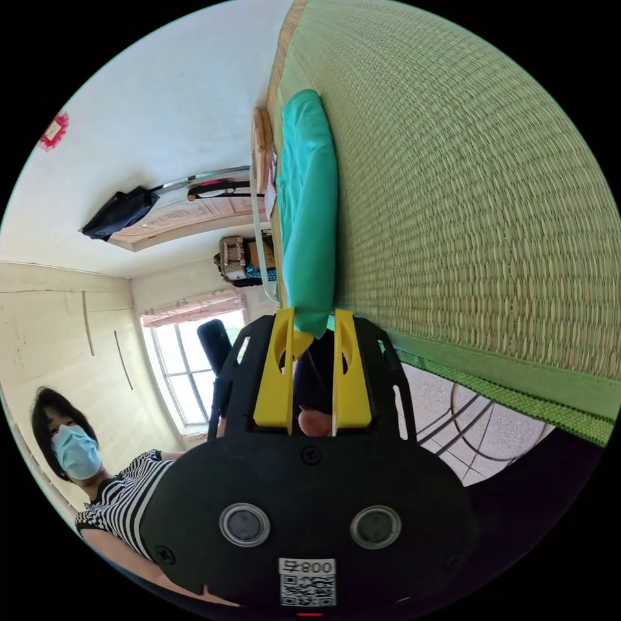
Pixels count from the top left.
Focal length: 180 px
Input: Can you tell me which is farther away, the surface at x=166, y=256 or the surface at x=267, y=169?
Output: The surface at x=166, y=256.
Input: Distance between the surface at x=198, y=432 and the surface at x=267, y=169 please
Output: 512 centimeters.
Input: The surface at x=158, y=345 — depth?
Output: 322 centimeters.
Input: Tell me how far into the scene the surface at x=377, y=312 sits, measured from the camera.
Output: 19 centimeters.
